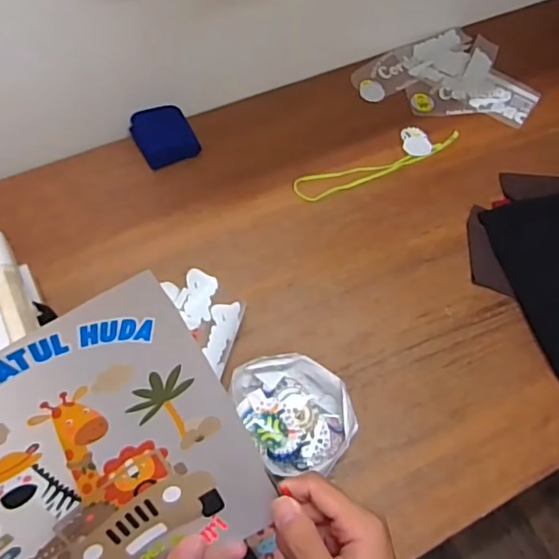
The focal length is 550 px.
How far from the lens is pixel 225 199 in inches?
41.43

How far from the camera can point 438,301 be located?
0.981 meters

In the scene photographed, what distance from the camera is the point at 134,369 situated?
0.281 meters

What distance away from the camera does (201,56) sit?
3.628 ft

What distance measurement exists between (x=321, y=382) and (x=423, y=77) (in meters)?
0.775

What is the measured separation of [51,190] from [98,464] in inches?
34.57

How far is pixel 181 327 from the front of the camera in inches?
11.25

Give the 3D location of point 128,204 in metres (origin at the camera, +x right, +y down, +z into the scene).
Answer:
(-0.285, -0.141, 1.035)

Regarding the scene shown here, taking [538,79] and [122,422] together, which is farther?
[538,79]

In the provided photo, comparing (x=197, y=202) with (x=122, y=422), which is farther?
(x=197, y=202)

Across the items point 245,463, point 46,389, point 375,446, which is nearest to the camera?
point 46,389

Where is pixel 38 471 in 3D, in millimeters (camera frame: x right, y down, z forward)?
(-120, 95, 273)

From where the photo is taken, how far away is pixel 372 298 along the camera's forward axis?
0.977 meters

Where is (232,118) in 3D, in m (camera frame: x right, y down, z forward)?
(-0.099, -0.339, 1.154)

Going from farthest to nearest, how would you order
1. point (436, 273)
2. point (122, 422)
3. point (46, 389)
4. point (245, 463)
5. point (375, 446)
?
point (436, 273) → point (375, 446) → point (245, 463) → point (122, 422) → point (46, 389)

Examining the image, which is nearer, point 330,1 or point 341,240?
point 341,240

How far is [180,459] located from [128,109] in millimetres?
942

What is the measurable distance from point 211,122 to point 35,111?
13.27 inches

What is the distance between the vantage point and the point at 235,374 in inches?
33.43

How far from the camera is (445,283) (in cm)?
100.1

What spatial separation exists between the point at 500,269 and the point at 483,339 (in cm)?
14.9

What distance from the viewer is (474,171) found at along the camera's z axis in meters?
1.123

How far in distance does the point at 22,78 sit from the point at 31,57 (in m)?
0.040
